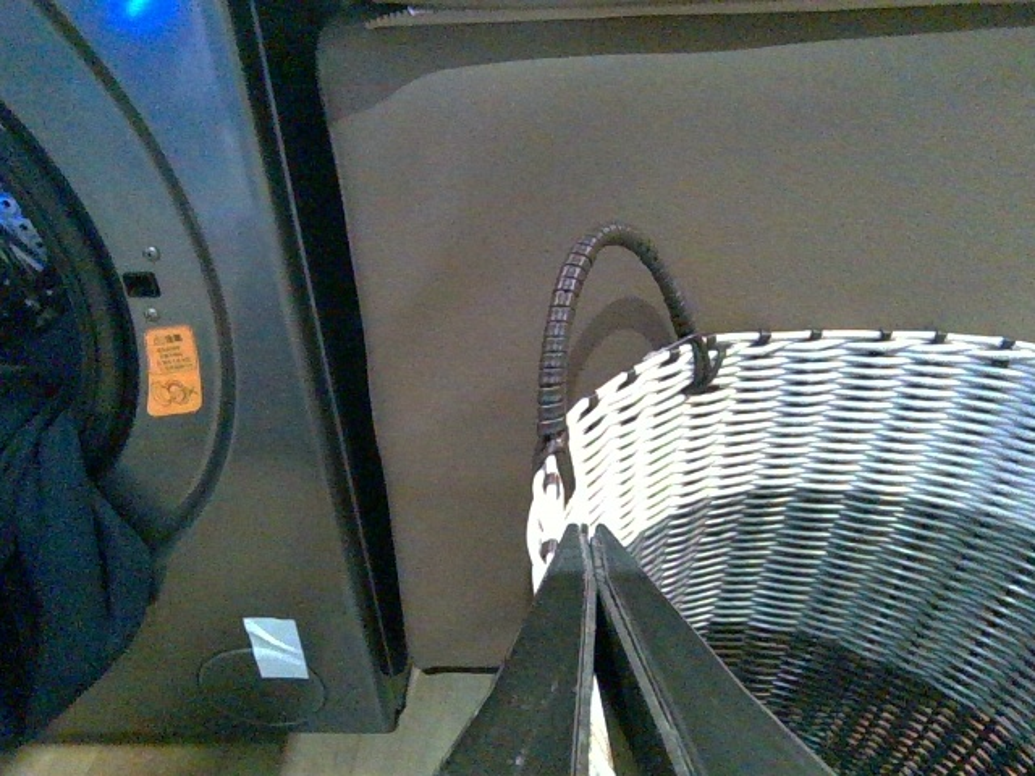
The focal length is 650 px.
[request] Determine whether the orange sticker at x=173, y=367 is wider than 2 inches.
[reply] No
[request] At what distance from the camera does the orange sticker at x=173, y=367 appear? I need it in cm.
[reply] About 41.1 centimetres.
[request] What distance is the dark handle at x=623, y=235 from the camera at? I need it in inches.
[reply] 12.5 inches, roughly.
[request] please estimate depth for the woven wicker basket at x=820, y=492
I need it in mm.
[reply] It's about 458 millimetres away.
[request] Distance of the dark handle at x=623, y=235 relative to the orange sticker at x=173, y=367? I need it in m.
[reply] They're about 0.295 metres apart.
